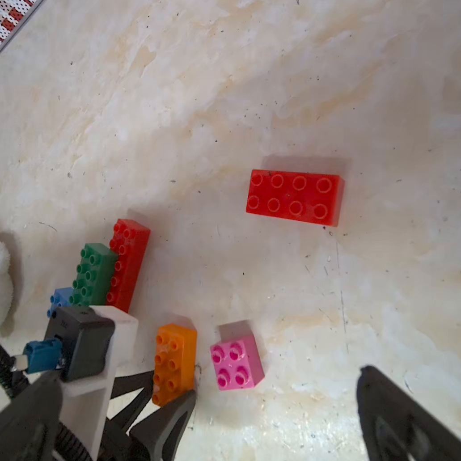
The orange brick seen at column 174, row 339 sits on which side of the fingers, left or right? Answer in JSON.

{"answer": "left"}

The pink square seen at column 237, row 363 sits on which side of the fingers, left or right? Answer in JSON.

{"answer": "right"}

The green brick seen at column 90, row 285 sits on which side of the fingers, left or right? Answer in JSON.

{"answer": "left"}

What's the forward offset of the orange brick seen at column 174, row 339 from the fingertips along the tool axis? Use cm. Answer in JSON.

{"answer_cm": 12.8}

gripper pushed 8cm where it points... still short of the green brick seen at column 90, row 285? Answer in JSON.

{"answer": true}

